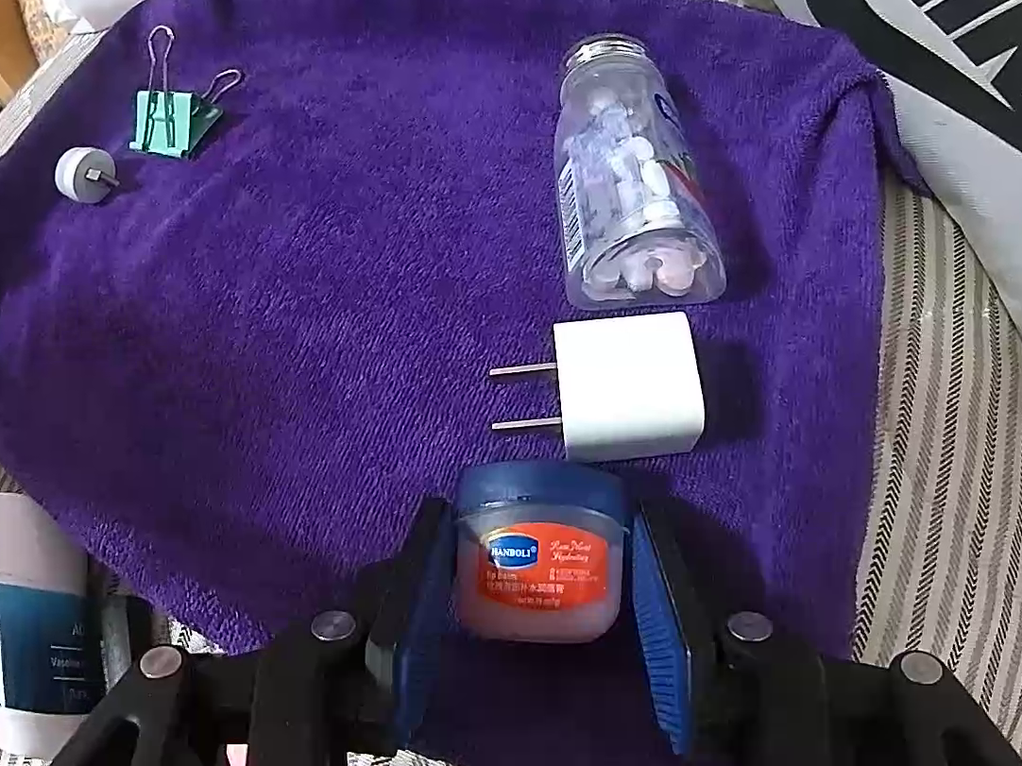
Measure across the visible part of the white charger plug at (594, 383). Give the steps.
Real size ~ 2.9 cm
Endpoints: (589, 319), (602, 460)
Size in the image = sqrt((602 - 589)**2 + (460 - 319)**2) = 142 px
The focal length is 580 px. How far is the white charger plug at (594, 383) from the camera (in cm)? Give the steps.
Distance = focal length * real size / size in the image = 580 * 2.9 / 142 = 11.8 cm
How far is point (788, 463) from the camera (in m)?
0.109
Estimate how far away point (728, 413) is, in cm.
13.4
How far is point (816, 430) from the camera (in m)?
0.105
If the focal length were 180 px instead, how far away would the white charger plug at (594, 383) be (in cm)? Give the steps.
Distance = focal length * real size / size in the image = 180 * 2.9 / 142 = 3.7 cm
